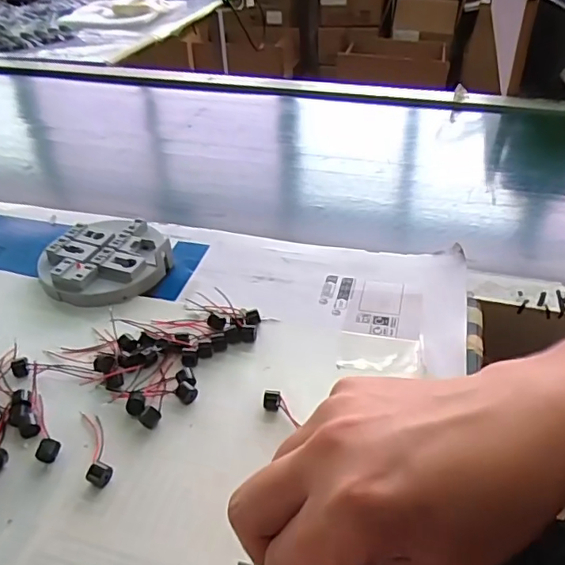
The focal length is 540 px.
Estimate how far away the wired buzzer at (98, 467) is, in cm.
31.8
